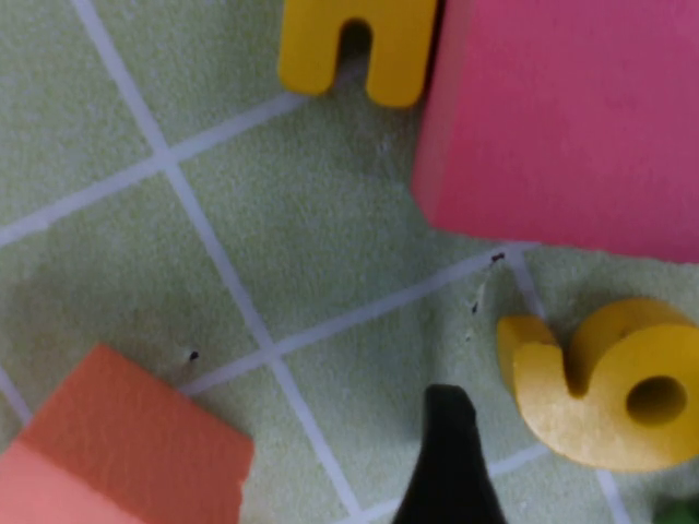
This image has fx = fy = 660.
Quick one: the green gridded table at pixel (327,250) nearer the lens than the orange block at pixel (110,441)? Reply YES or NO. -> NO.
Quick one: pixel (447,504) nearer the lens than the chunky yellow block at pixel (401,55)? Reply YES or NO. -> YES.
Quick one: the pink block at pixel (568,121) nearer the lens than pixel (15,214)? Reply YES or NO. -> YES.
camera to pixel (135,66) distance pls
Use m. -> About 0.115m.
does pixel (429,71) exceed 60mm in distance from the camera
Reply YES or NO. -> YES.
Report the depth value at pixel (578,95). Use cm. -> About 8.2cm.
